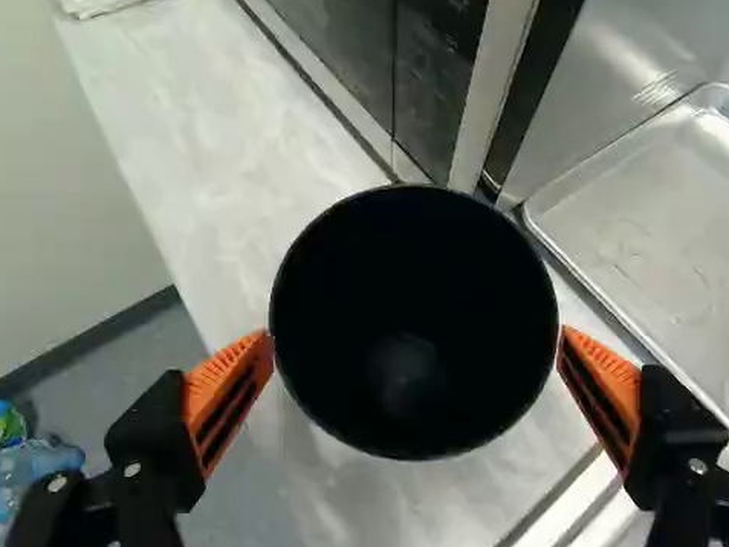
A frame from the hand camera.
**Question:** what depth is the point at column 184, row 225 at
**Answer:** 13.7 inches

**Question:** what depth is the point at column 74, row 433 at
**Answer:** 45.3 inches

**Question:** what depth is the point at column 622, row 64 at
**Answer:** 7.5 inches

